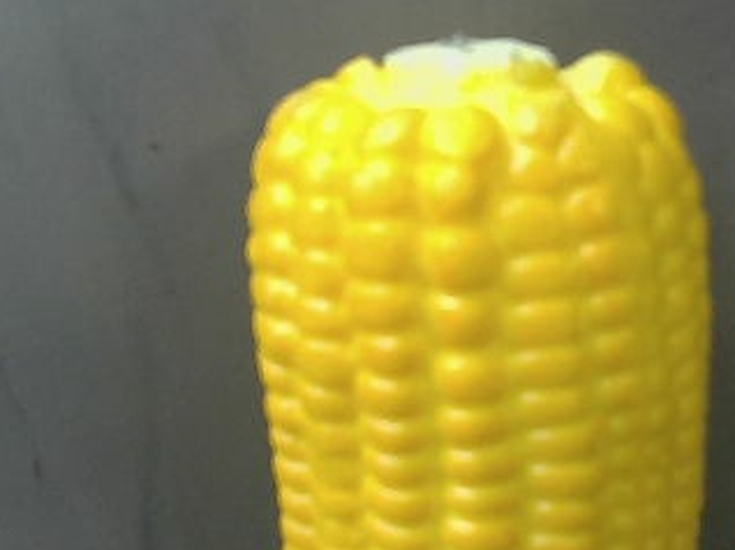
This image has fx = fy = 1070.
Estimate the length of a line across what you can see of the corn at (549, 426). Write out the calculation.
Real span ~ 4.3 cm
Edge pixels: (271, 426), (703, 426)
Span in the image = 703 - 271 = 432 px
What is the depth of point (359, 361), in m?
0.099
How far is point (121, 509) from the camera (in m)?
0.163
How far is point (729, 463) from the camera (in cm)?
15.4
